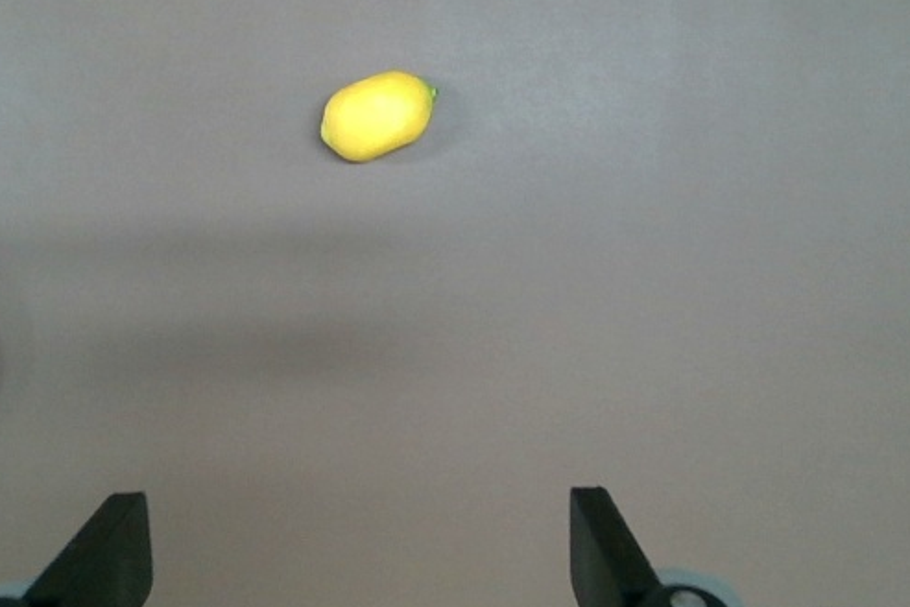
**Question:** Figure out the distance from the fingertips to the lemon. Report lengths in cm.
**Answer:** ~38.7 centimetres.

